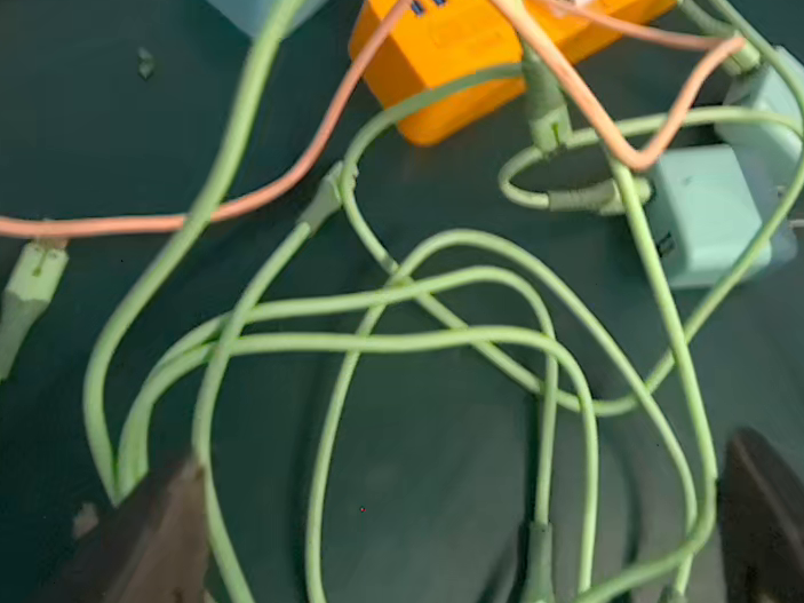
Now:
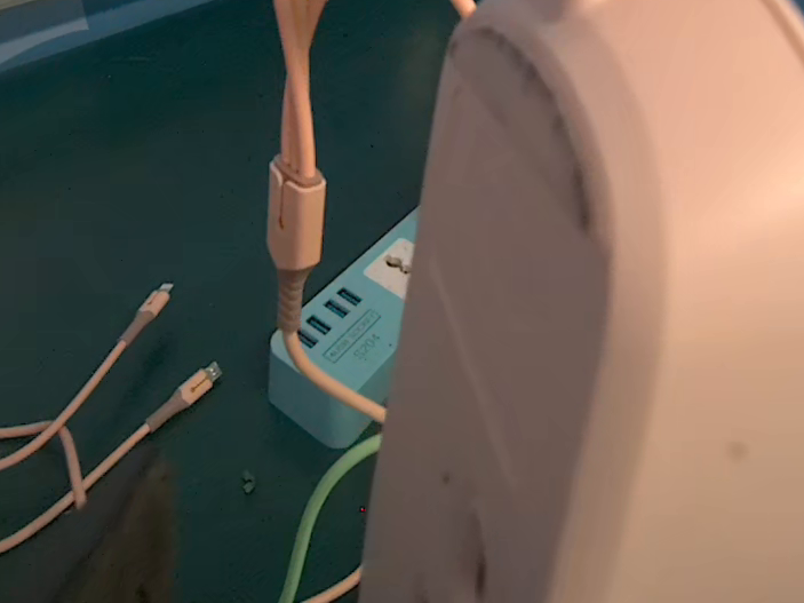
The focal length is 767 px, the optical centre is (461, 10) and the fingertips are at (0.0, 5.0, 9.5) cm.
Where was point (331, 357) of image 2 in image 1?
out of view
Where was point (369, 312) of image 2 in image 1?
out of view
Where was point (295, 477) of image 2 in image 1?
[205, 69]
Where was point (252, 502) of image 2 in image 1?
[149, 89]
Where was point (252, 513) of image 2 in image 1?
[149, 101]
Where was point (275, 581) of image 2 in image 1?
[190, 179]
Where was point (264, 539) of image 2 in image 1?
[164, 136]
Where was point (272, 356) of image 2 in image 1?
out of view
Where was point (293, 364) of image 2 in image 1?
out of view
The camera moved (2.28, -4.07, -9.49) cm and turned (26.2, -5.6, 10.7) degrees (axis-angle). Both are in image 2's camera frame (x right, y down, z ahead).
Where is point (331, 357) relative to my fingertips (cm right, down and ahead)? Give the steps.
Same point in image 1: out of view, so can't triangulate
Estimated depth ≈ 32.8 cm
Right of the camera ≈ -5.6 cm
Down from the camera ≈ 13.8 cm
Offset = (right, down, depth) - fingertips = (-5.6, 13.8, 32.8) - (0.0, 5.0, 9.5) = (-5.6, 8.8, 23.3) cm
Between the fingers? no
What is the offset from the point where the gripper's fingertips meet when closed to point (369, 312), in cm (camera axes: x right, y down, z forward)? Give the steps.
Same point in image 1: out of view, so can't triangulate
Estimated depth ≈ 34.9 cm
Right of the camera ≈ -4.2 cm
Down from the camera ≈ 12.8 cm
Offset = (right, down, depth) - fingertips = (-4.2, 12.8, 34.9) - (0.0, 5.0, 9.5) = (-4.2, 7.8, 25.4) cm
Between the fingers? no
